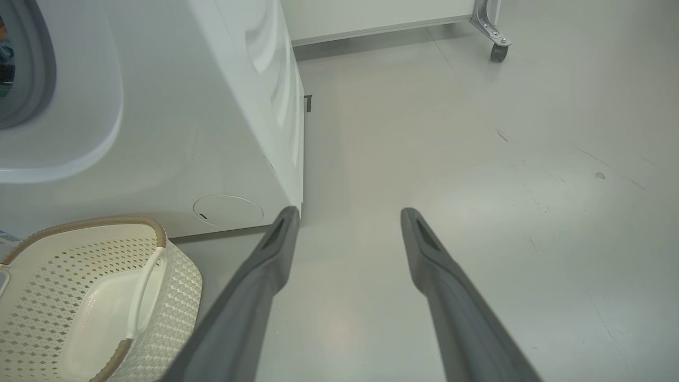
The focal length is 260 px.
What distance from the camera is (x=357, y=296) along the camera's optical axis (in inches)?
17.11

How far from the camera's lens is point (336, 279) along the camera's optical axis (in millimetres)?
456

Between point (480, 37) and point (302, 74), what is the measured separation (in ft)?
2.10

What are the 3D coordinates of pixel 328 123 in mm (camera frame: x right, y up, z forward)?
(-26, 183, 721)

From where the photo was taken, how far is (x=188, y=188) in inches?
15.33

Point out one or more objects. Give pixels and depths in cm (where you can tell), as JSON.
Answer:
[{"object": "grey seal", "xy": [39, 79]}, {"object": "washing machine", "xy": [212, 105], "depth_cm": 28.5}]

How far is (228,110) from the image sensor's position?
0.29 m

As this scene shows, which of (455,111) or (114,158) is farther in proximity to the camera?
(455,111)

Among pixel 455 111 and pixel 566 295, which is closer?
pixel 566 295

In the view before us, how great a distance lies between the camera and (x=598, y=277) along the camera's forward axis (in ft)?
1.31

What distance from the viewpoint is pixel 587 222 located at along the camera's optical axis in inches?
17.94

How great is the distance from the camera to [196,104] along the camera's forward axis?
0.28 m

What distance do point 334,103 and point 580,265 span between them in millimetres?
664

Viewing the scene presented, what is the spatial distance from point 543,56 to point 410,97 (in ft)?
1.50

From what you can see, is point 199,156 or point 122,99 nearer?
point 122,99

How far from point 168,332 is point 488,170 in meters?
0.64

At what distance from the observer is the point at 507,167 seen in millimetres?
552

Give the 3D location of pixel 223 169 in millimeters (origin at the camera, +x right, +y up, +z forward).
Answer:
(-159, 28, 365)
